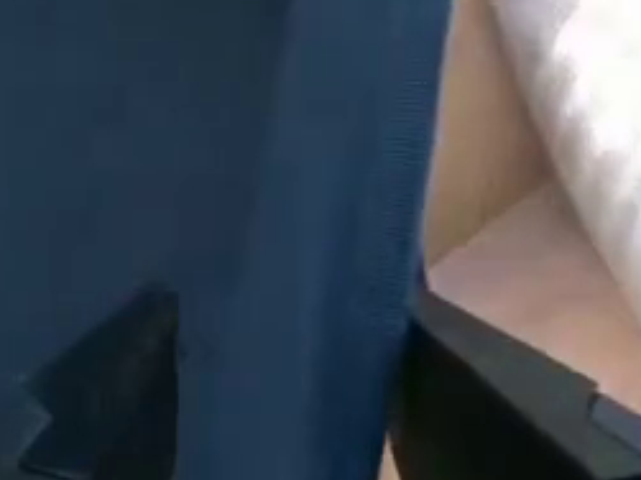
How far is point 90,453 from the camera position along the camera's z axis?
0.062 metres

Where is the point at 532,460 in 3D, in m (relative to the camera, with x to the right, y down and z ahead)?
(0.017, 0.018, 0.072)

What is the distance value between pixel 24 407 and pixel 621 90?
17.0cm

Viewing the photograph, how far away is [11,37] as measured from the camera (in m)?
0.186

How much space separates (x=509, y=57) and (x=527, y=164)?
0.026m

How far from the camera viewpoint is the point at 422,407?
0.096 metres

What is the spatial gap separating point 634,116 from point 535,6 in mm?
34

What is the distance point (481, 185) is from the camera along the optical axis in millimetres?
209

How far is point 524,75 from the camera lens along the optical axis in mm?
206

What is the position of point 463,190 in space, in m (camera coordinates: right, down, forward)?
(0.034, -0.012, 0.210)

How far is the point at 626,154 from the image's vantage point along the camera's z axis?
0.202m

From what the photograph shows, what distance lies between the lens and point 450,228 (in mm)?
211

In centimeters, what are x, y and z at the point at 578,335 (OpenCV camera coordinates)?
(5.9, 2.2, 20.7)

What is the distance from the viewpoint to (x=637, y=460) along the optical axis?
67 millimetres

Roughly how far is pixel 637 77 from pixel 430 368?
0.134 meters

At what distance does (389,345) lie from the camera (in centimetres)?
9.8
